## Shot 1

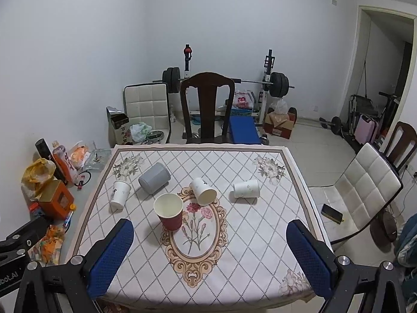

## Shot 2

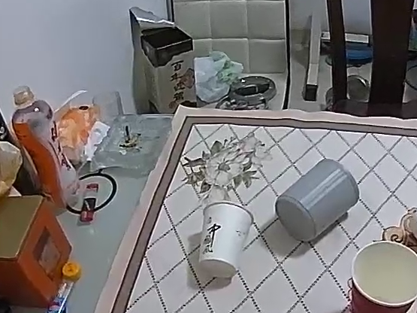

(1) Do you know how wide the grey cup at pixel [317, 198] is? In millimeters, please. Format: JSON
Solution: {"result_mm": 80}
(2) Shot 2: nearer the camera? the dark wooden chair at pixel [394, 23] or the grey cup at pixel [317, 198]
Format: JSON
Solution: {"result": "grey cup"}
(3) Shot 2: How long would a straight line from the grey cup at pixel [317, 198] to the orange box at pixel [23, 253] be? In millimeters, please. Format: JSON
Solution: {"result_mm": 406}
